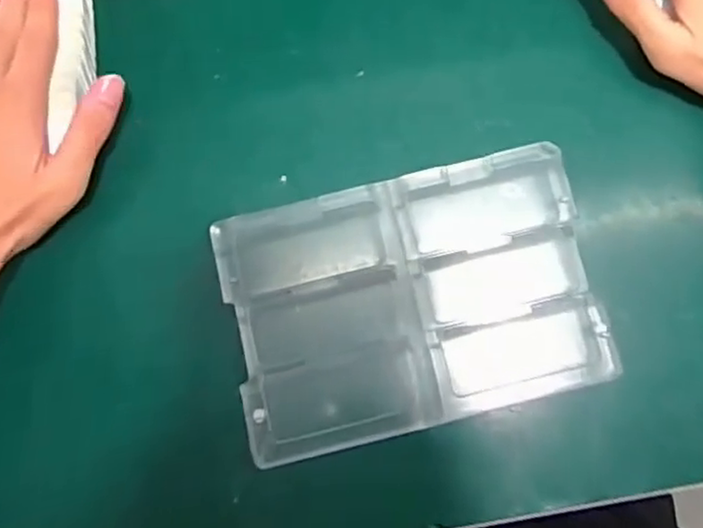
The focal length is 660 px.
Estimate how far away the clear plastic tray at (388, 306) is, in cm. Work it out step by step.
Edge pixels: (240, 396), (598, 305)
True span ~ 20.5 cm
Span in pixels = sqrt((598 - 240)**2 + (396 - 305)**2) = 369 px
Distance from the camera = focal length * true span / span in pixels = 660 * 20.5 / 369 = 36.7 cm
